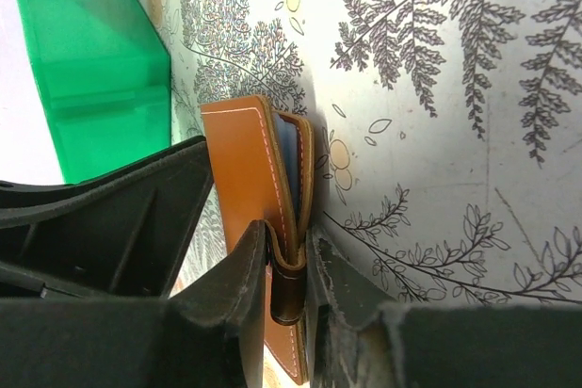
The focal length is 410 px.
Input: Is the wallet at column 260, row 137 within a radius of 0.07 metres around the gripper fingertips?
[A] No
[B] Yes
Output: [B]
